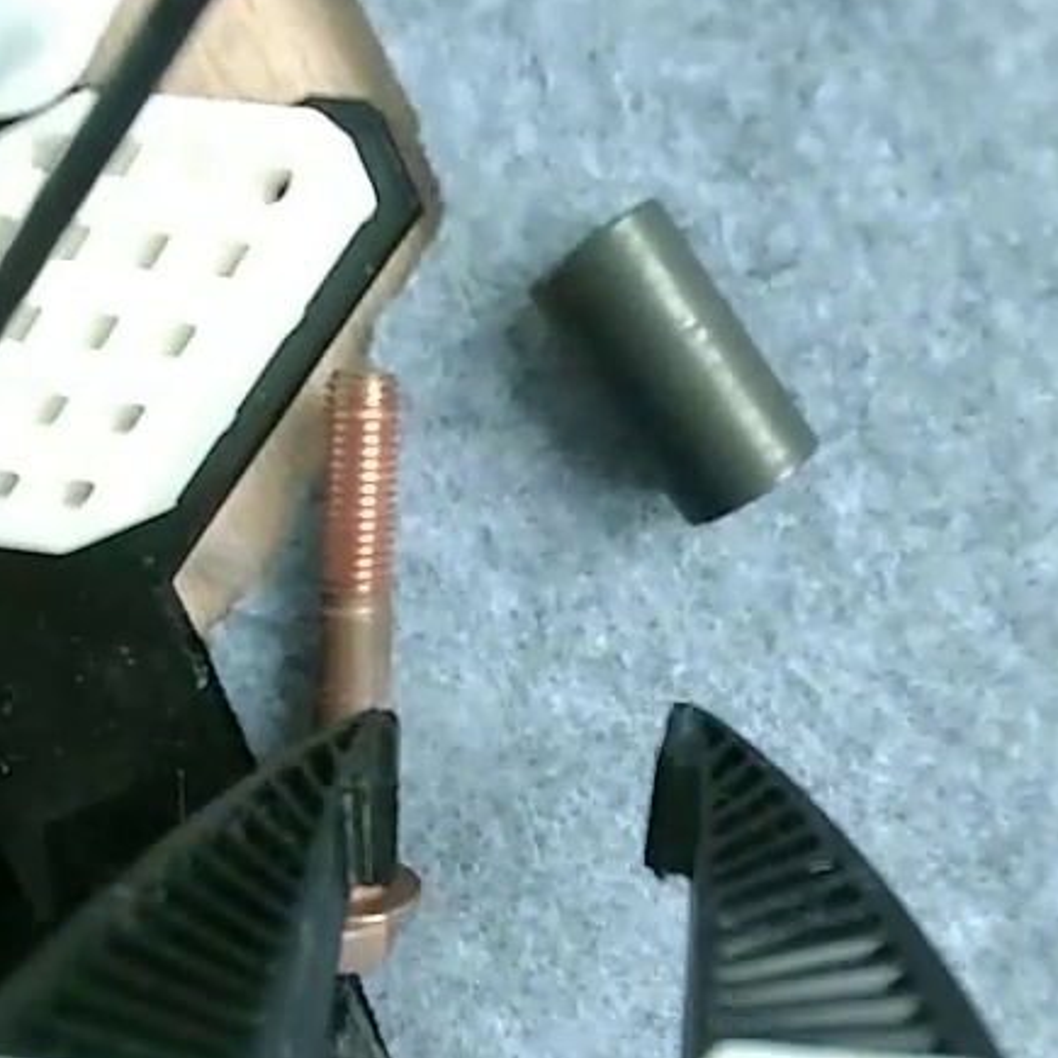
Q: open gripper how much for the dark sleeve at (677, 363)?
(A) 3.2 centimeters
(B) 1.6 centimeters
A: B
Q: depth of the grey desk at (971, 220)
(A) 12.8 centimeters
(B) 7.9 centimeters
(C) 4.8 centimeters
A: A
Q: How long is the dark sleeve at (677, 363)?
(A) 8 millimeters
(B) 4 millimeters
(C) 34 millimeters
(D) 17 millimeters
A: C
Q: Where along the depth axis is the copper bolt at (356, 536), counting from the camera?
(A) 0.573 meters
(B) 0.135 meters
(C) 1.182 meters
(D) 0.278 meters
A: B
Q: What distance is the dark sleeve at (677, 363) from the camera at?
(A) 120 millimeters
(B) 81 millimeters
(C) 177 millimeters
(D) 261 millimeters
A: A
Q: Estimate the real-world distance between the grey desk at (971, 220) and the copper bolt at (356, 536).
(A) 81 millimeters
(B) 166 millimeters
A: A
